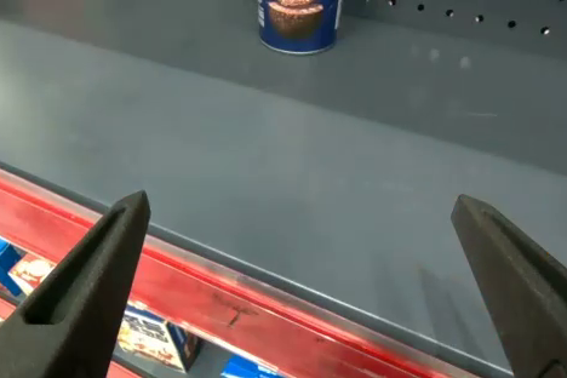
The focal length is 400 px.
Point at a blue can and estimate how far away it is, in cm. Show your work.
Location: (299, 24)
Endpoints: (259, 27), (337, 27)
Size in the image = 337 - 259 = 78 px
Real size ≈ 5.6 cm
Distance = focal length · real size / size in the image = 400 · 5.6 / 78 = 28.7 cm
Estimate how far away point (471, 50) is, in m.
0.292
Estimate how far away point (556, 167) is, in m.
0.218
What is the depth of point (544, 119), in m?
0.244
